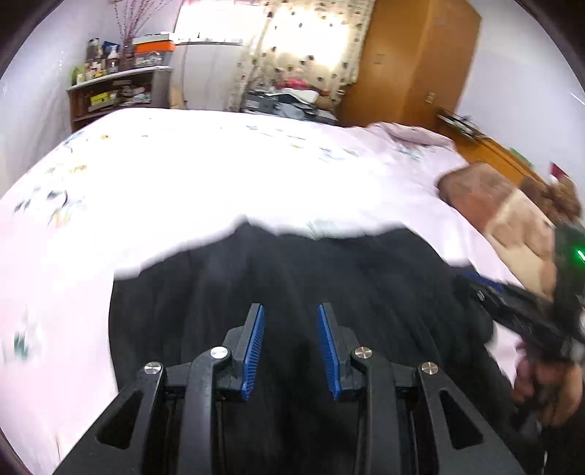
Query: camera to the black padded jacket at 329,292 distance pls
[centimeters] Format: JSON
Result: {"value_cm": 20}
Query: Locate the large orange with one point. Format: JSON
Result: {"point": null}
